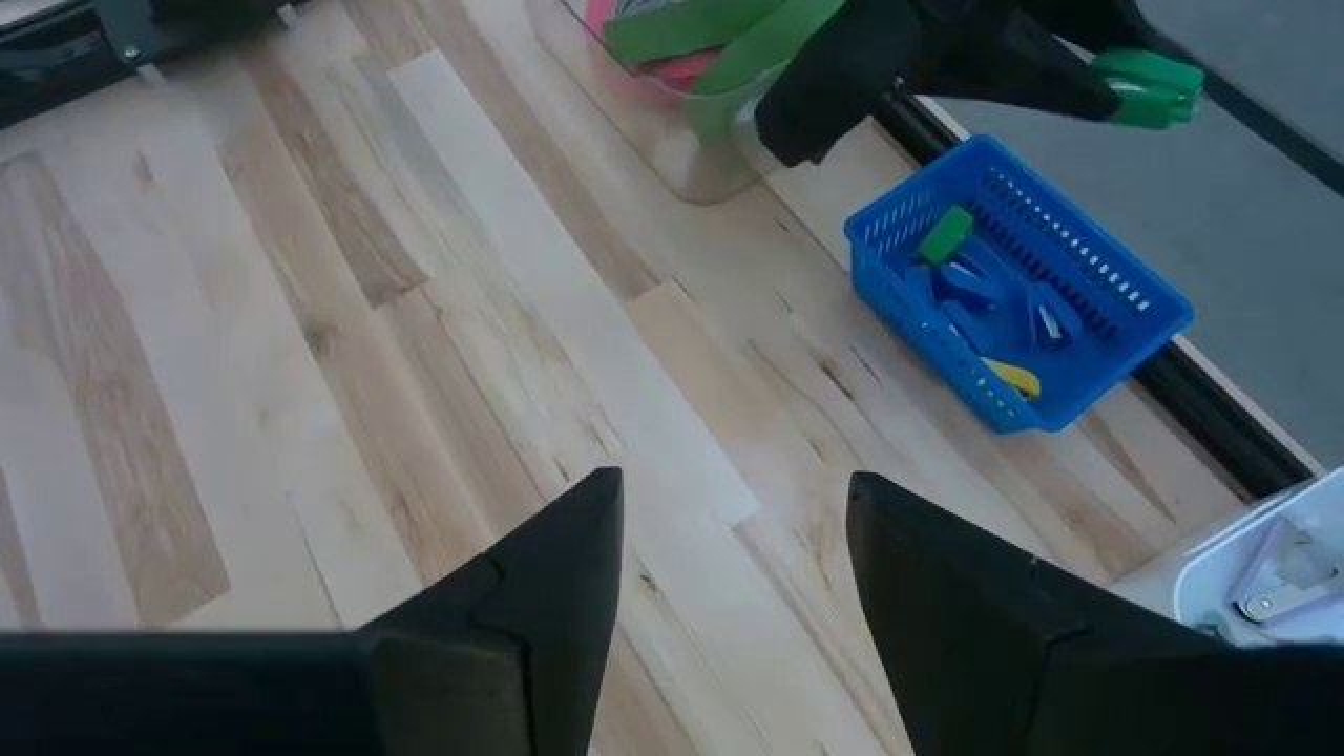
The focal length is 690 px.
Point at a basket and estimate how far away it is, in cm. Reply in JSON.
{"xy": [1019, 307], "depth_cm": 40.8}
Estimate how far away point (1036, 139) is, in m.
1.561
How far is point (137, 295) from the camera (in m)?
0.435
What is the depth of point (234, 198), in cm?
46.4
